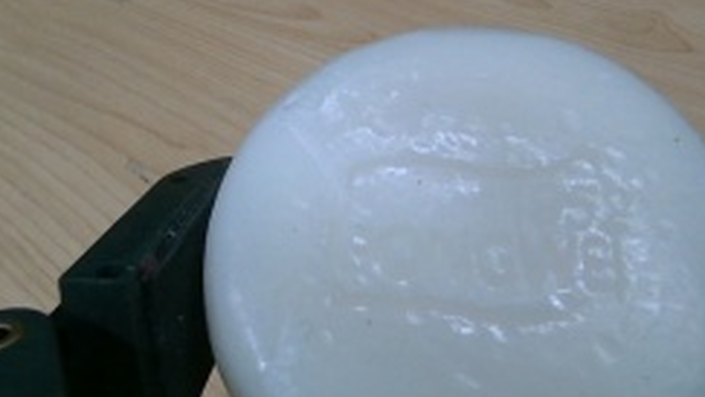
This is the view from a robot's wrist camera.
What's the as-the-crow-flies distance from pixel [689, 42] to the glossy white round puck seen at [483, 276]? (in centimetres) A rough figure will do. 26 centimetres.
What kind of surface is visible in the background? A light wood-grain surface
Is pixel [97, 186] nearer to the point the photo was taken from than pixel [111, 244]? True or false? False.
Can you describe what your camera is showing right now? A smooth, glossy white rounded object fills much of the view, with a worn, embossed-looking pattern on its face that catches the light. To its left is a dark gripper finger, right beside the object's edge. Behind them is a light wood-grain surface.
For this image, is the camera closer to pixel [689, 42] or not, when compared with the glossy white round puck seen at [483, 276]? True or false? False.
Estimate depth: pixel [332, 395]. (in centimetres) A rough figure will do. 7 centimetres.
